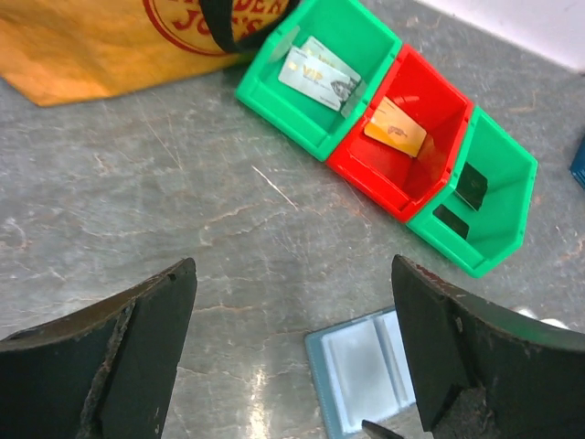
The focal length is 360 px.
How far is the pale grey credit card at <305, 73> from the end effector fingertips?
36 centimetres
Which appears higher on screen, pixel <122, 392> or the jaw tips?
the jaw tips
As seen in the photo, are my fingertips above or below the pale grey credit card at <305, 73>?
below
